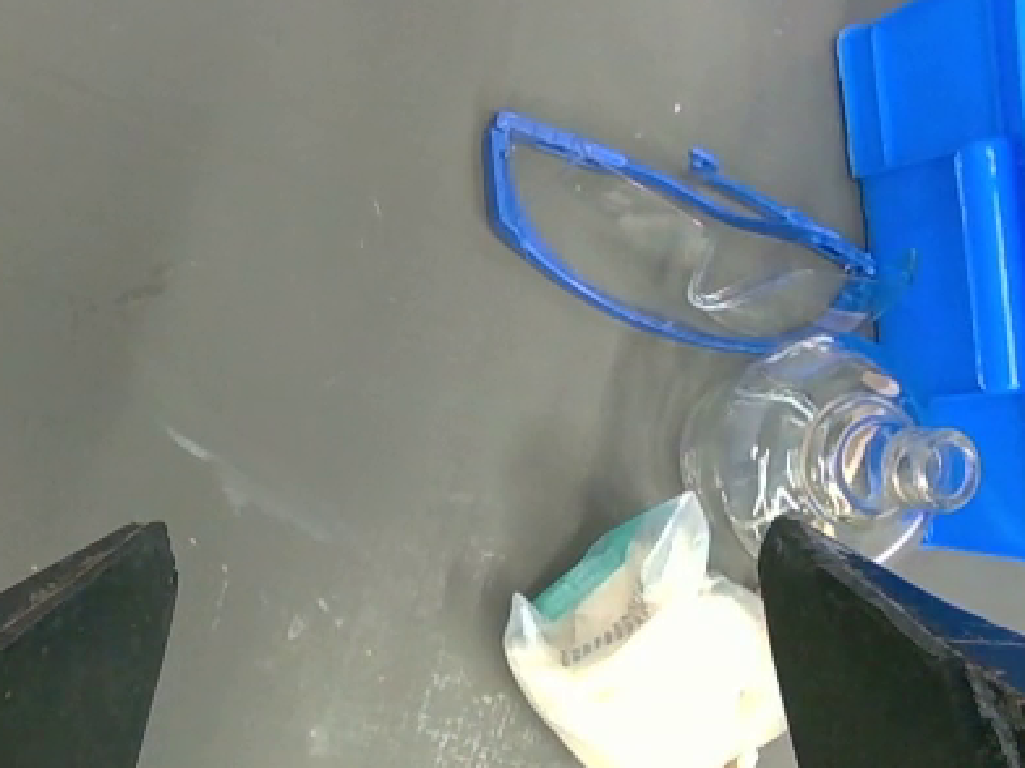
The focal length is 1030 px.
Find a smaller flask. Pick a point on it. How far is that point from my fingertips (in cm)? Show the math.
Where the fingertips would meet: pixel (461, 548), depth ≈ 14.9 cm
Smaller flask: pixel (817, 440), depth ≈ 28.9 cm
Forward = object depth − fingertip depth = 28.9 − 14.9 = 14.0 cm
Right of the fingertips ≈ 10.1 cm
Down from the fingertips ≈ -1.3 cm
Distance = √(forward² + right² + down²) = √(14.0² + 10.1² + (-1.3)²) = 17.3 cm
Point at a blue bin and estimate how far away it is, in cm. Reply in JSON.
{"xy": [950, 82], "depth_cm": 32.1}
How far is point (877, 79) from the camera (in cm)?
35.0
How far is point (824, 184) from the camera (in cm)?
36.4
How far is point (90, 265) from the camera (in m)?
0.283
